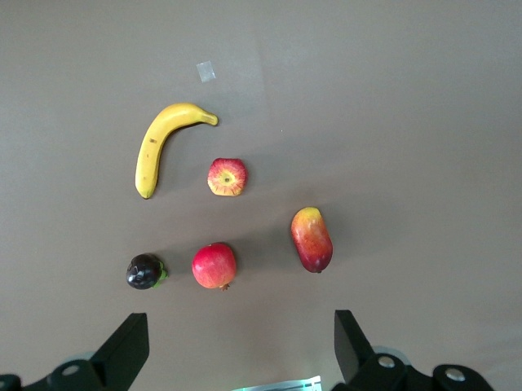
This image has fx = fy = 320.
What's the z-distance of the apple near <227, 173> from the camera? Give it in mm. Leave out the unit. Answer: 510
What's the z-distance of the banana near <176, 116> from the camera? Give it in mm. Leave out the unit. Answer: 513
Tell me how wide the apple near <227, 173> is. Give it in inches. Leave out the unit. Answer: 2.5
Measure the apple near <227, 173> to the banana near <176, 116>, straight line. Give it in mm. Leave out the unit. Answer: 125
